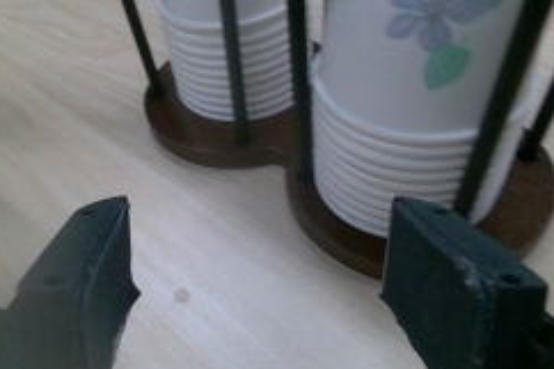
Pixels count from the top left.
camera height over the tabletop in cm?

17.0 centimeters

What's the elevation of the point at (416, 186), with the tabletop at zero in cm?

4.3 centimeters

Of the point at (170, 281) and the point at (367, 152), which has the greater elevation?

The point at (367, 152)

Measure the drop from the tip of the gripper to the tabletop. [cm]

8.1 centimeters

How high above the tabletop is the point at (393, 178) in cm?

4.5 centimeters

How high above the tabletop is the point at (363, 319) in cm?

0.0 centimeters

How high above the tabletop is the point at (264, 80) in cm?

3.5 centimeters

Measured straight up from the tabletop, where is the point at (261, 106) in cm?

2.0 centimeters

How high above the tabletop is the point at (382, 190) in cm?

3.8 centimeters

